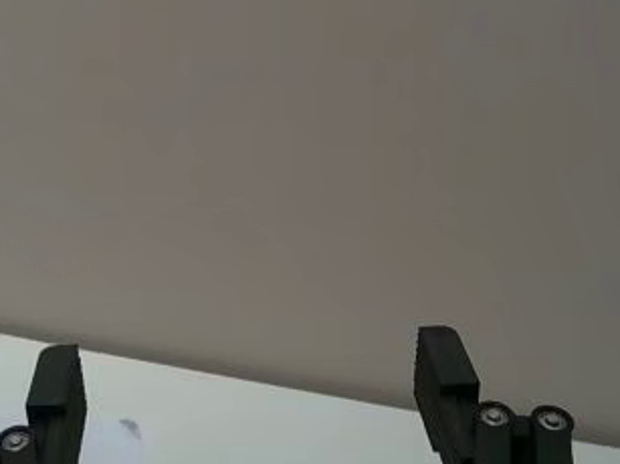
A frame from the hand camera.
In terms of distance to the camera, which is greater: the surface at (33, 299) or the surface at (526, 19)?
a) the surface at (33, 299) b) the surface at (526, 19)
-> a
Tell me the distance between the camera and the surface at (410, 315).
a) 42.2 centimetres b) 75.3 centimetres c) 239.9 centimetres d) 134.4 centimetres
-> a
Please tell me the depth of the surface at (219, 13) as seen from the camera.
a) 54.1 centimetres b) 16.9 centimetres c) 24.9 centimetres d) 36.7 centimetres
-> d
Estimate the distance between the camera and the surface at (507, 130).
a) 36.7 centimetres b) 20.3 centimetres c) 6.2 centimetres d) 11.2 centimetres
-> a
Give me the depth of the surface at (509, 63).
a) 60.2 centimetres b) 35.3 centimetres
-> b
What's the length of the vector from the surface at (509, 63) to the surface at (33, 299)?
a) 30.2 centimetres b) 60.5 centimetres
-> a
In this picture, how far from the camera is the surface at (259, 186)?
a) 8.8 centimetres b) 40.5 centimetres c) 14.6 centimetres d) 24.3 centimetres
-> b
How far from the surface at (526, 19) is the surface at (410, 315)?
a) 16.0 centimetres b) 30.9 centimetres c) 59.4 centimetres
-> a
